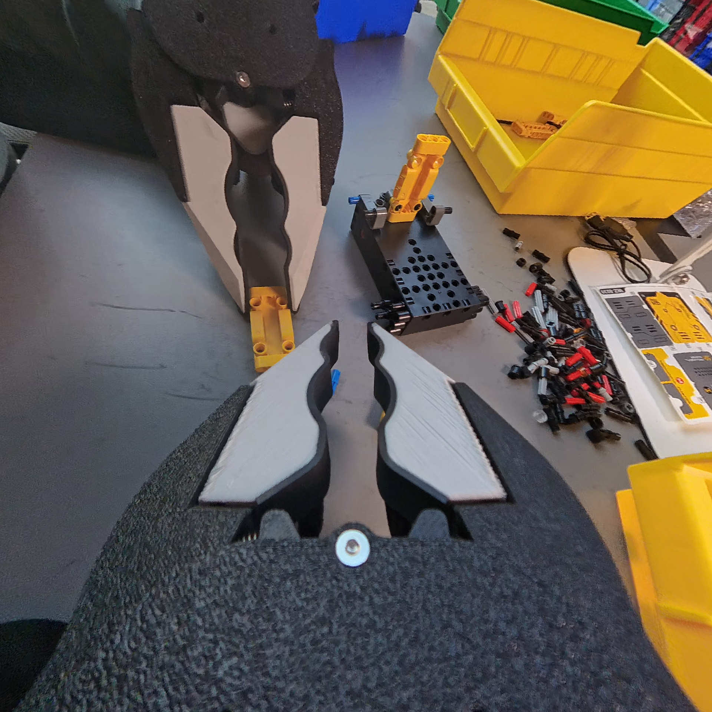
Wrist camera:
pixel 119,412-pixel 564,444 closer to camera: Pixel 119,412.
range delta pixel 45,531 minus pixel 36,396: -2.1 centimeters.
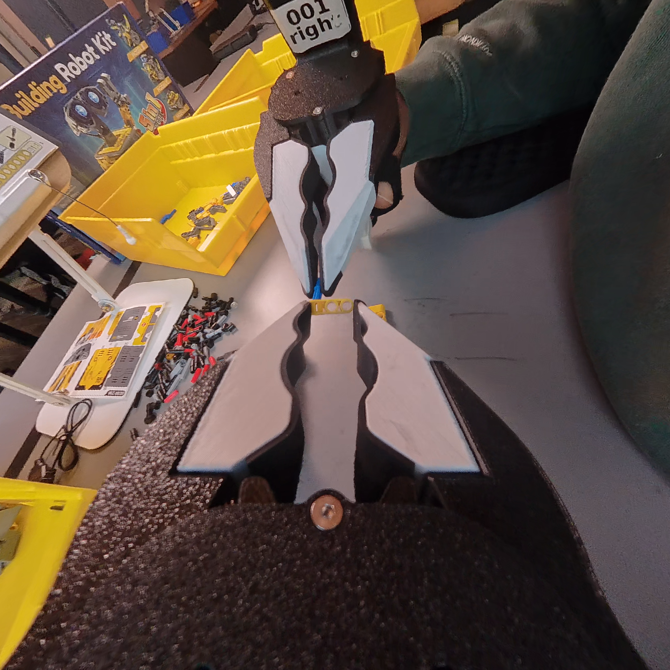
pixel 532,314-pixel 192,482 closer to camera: Pixel 192,482.
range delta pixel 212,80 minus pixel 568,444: 54.8 centimeters.
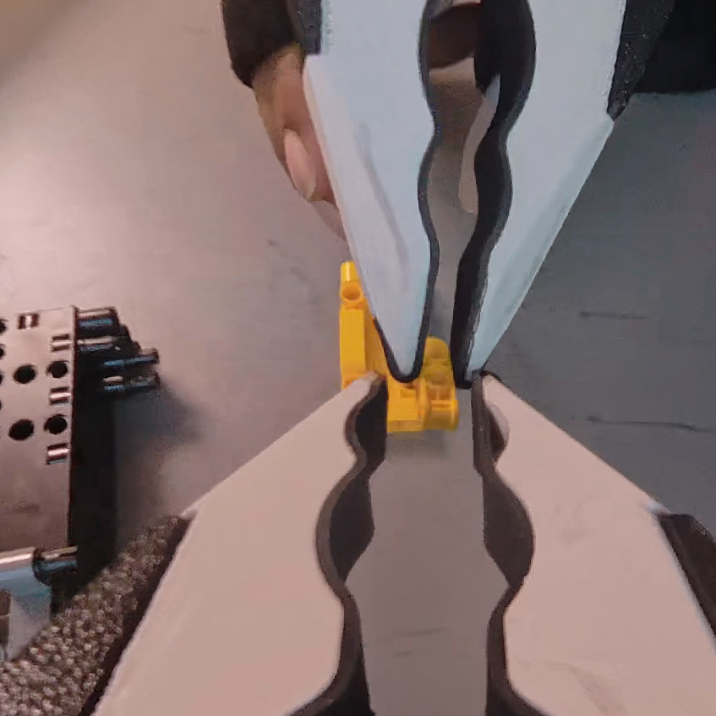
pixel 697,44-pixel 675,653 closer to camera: Pixel 675,653.
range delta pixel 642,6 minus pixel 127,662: 7.3 centimeters.
